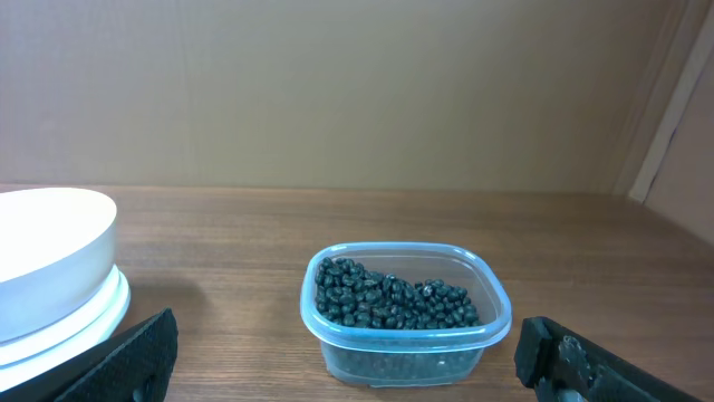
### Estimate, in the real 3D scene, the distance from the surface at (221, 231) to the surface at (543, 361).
0.464 meters.

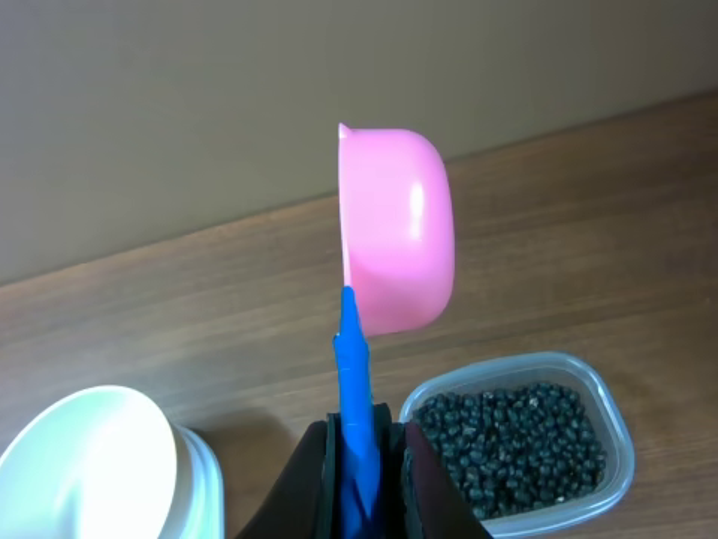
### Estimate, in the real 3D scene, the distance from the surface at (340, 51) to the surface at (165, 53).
0.159 meters.

